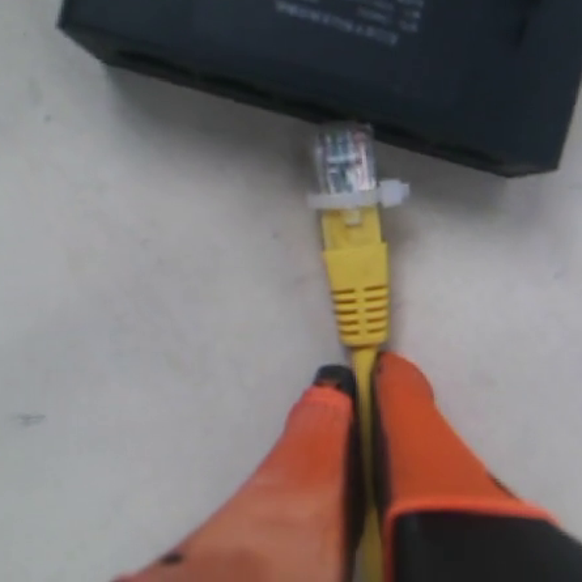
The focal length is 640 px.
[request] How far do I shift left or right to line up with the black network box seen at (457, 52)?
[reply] 0.014 m right
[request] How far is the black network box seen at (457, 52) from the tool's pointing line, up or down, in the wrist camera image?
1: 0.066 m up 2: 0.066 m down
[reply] 1
